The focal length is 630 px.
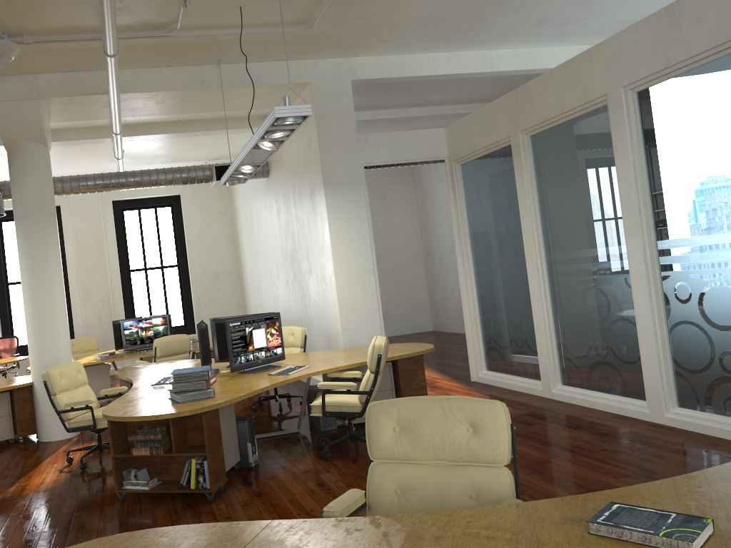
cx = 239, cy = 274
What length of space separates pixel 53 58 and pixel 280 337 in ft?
13.4

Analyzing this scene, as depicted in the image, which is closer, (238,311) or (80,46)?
(80,46)

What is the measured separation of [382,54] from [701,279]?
15.7 feet

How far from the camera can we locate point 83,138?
33.8ft

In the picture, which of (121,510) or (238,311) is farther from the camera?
(238,311)

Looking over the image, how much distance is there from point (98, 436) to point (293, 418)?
228 cm

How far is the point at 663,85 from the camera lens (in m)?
5.18

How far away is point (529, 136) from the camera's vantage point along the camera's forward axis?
6.89 m

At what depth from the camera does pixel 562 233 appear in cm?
657

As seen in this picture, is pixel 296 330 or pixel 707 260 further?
pixel 296 330

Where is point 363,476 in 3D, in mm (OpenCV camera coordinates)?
(981, 1601, 5008)

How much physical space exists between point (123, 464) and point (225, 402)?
3.49 feet

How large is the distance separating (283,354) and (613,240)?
3331 millimetres

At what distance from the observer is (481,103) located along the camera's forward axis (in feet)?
37.8

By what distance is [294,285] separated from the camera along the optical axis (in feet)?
33.2

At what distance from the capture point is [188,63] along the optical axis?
7842mm

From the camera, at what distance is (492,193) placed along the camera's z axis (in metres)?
7.70

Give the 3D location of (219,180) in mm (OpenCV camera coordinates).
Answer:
(-325, -1561, 10528)

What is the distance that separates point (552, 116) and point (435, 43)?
2322 mm

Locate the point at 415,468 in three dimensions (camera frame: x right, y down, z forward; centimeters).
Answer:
(76, 84, 272)

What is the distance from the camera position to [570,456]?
16.1 feet

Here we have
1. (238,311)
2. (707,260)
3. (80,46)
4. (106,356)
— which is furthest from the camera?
(238,311)

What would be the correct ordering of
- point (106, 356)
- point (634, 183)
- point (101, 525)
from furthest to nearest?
point (106, 356) → point (634, 183) → point (101, 525)
